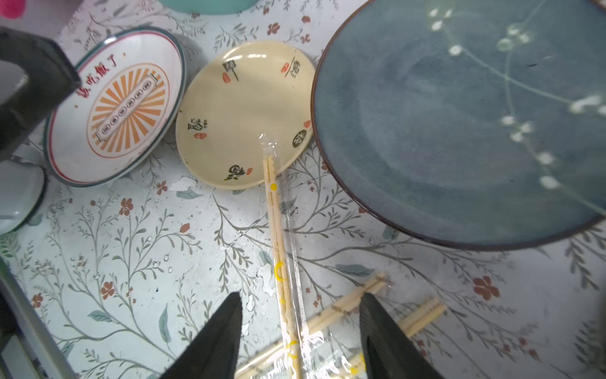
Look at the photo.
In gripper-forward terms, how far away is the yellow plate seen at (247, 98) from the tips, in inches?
The yellow plate seen at (247, 98): 7.2 inches.
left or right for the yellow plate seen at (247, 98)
I'm going with left.
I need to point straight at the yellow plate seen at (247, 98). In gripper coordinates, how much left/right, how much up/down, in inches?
The in-plane displacement from the gripper axis to the yellow plate seen at (247, 98) amounts to 2.4 inches left and 2.5 inches up.
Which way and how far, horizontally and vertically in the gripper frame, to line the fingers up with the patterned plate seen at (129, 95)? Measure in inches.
The alignment correction needed for the patterned plate seen at (129, 95) in the end effector's frame is 8.7 inches left and 2.5 inches up.
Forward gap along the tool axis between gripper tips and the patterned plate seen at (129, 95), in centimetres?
Approximately 22.6 centimetres.
